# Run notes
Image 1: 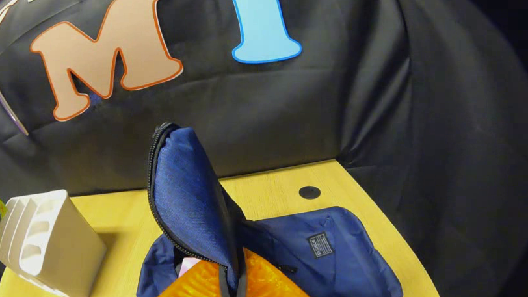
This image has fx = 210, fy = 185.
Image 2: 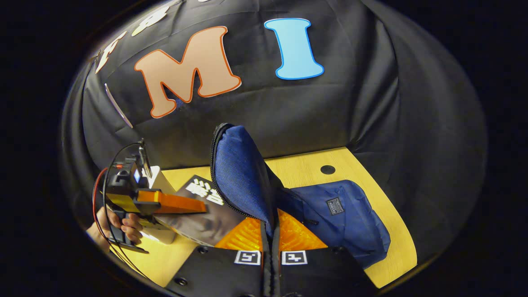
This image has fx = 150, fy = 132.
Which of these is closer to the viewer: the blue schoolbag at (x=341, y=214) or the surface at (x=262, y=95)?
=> the blue schoolbag at (x=341, y=214)
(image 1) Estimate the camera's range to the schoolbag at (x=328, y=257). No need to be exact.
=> 28 cm
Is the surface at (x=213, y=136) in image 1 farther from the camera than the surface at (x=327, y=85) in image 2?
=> yes
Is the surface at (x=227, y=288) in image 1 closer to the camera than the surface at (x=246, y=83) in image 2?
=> yes
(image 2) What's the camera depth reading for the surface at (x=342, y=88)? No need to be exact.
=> 41 cm
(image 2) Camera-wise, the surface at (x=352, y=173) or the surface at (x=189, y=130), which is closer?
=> the surface at (x=352, y=173)
